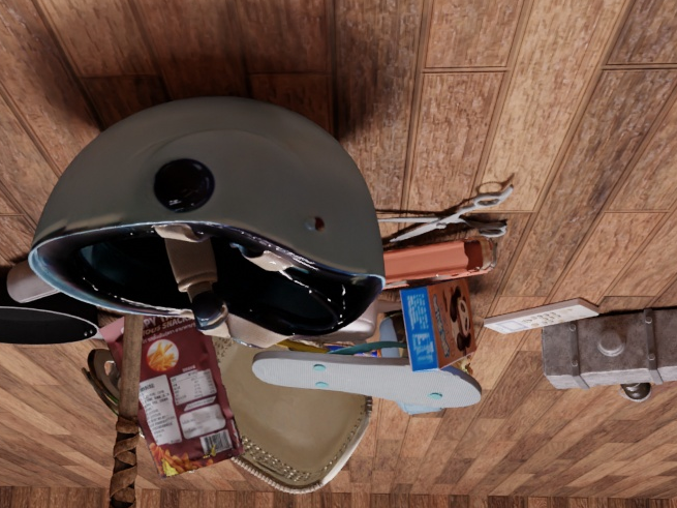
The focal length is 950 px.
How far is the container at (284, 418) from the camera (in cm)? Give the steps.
Opposite edges: (213, 343), (371, 411)
Actual span parallel to the image plane ≈ 22.3 cm
Span in the image = √((371 - 213)² + (411 - 343)²) = 172 px
Distance = focal length × actual span / span in the image = 950 × 22.3 / 172 = 123.2 cm
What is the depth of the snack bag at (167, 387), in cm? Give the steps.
Opposite edges: (149, 317), (206, 466)
Actual span parallel to the image plane ≈ 19.3 cm
Span in the image = √((206 - 149)² + (466 - 317)²) = 160 px
Distance = focal length × actual span / span in the image = 950 × 19.3 / 160 = 114.6 cm
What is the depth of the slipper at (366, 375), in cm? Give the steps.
Opposite edges: (252, 362), (481, 391)
Actual span parallel to the image plane ≈ 26.9 cm
Span in the image = √((481 - 252)² + (391 - 362)²) = 231 px
Distance = focal length × actual span / span in the image = 950 × 26.9 / 231 = 110.6 cm
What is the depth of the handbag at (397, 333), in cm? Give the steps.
Opposite edges: (385, 313), (469, 373)
Actual span parallel to the image plane ≈ 13.4 cm
Span in the image = √((469 - 385)² + (373 - 313)²) = 103 px
Distance = focal length × actual span / span in the image = 950 × 13.4 / 103 = 123.6 cm
